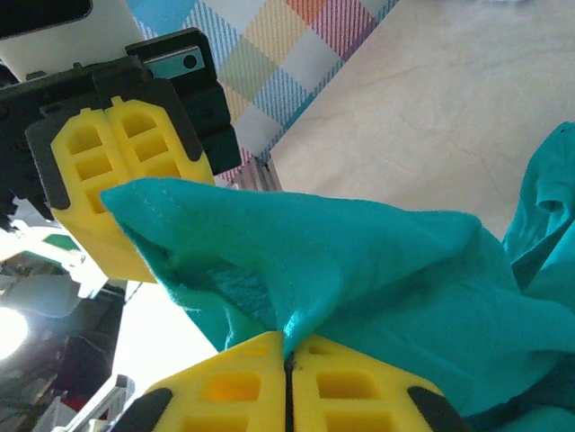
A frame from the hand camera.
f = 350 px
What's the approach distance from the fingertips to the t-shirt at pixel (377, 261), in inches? 0.4 in
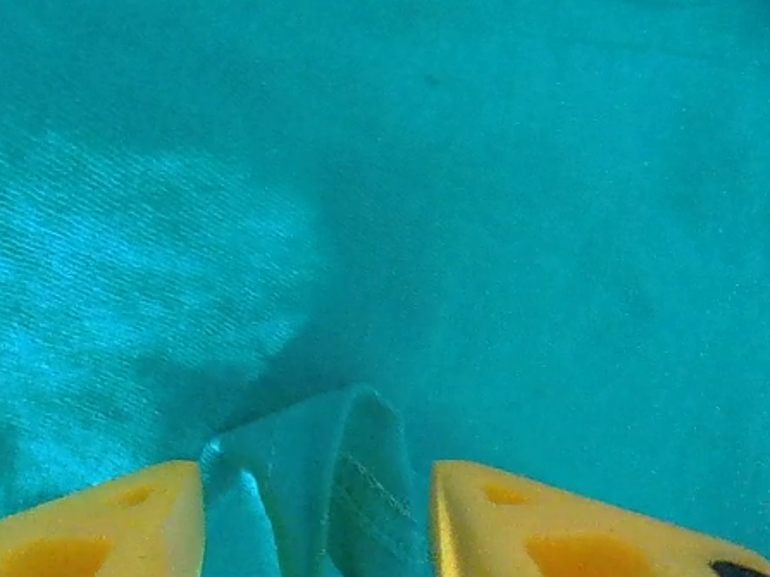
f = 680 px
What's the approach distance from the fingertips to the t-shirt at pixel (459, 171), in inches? 1.6 in
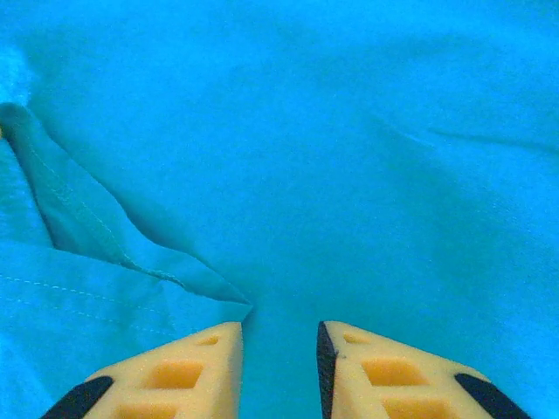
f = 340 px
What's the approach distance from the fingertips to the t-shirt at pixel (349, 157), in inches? 1.7 in
